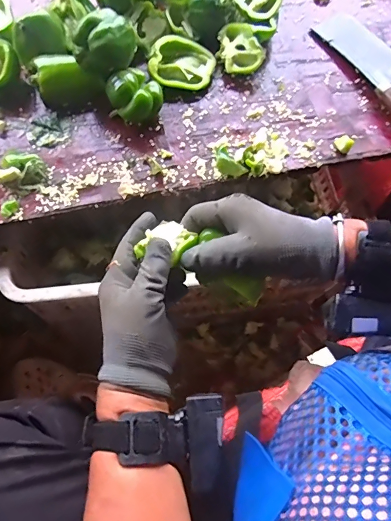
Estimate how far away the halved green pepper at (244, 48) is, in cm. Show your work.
Edge pixels: (241, 23), (241, 75)
True size ~ 7.3 cm
Size in the image = 75 - 23 = 52 px
Focal length ~ 390 px
Depth = focal length * true size / size in the image = 390 * 7.3 / 52 = 54.8 cm
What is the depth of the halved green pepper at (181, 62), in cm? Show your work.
Edge pixels: (151, 51), (213, 71)
True size ~ 9.1 cm
Size in the image = sqrt((213 - 151)**2 + (71 - 51)**2) = 65 px
Depth = focal length * true size / size in the image = 390 * 9.1 / 65 = 54.6 cm
